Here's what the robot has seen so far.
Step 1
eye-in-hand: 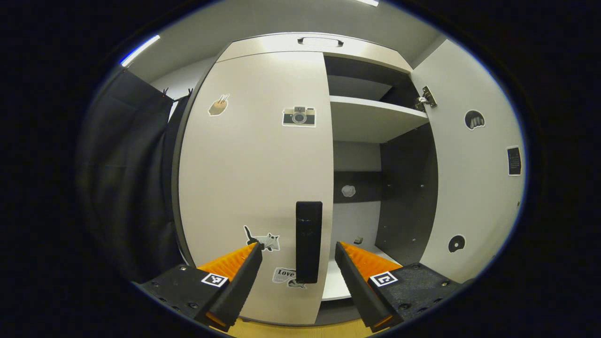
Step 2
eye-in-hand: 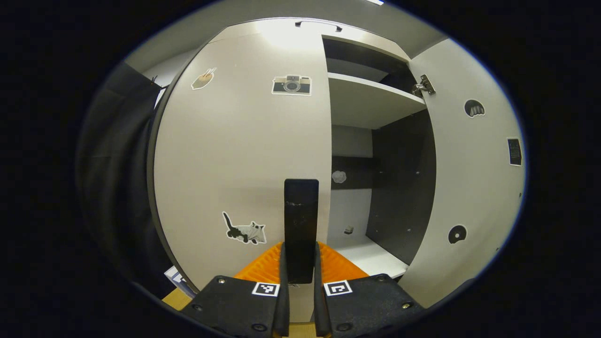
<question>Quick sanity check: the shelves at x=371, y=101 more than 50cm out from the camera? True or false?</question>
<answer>False</answer>
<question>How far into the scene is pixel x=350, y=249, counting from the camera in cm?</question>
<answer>42</answer>
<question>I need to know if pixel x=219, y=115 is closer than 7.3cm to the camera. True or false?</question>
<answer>False</answer>
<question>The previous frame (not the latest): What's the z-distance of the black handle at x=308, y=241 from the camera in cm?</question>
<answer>16</answer>
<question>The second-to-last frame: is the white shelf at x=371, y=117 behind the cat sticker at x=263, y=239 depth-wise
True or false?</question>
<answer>True</answer>
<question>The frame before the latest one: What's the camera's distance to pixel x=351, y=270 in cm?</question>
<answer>9</answer>
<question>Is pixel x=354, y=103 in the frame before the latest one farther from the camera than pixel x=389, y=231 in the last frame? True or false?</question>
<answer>False</answer>
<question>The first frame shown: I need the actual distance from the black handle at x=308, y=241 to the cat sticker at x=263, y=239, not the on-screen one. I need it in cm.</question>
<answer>8</answer>
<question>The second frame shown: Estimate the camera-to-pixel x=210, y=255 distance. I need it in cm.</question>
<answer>16</answer>
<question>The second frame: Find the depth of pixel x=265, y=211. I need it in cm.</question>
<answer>17</answer>
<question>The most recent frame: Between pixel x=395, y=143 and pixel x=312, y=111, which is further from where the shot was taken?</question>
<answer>pixel x=395, y=143</answer>
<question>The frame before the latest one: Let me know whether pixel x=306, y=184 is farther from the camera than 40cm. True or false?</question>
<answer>False</answer>
